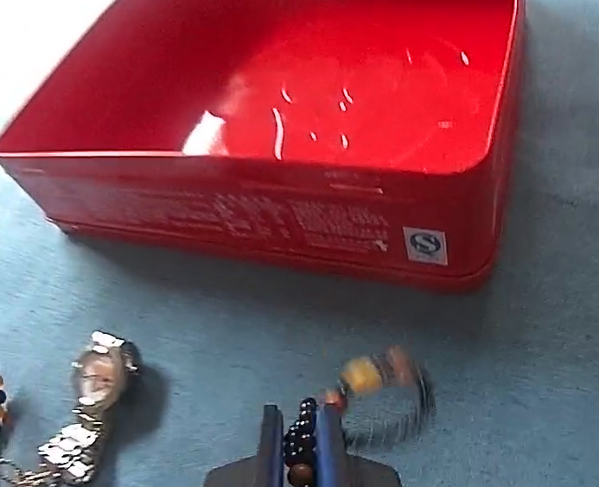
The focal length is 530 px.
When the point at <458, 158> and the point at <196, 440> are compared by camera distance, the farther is the point at <458, 158>.
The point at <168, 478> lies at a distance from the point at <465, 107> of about 8.8 inches.
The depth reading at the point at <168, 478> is 7.6 inches.
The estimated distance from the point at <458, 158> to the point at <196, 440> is 6.7 inches.
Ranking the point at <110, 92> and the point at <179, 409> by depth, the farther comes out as the point at <110, 92>.
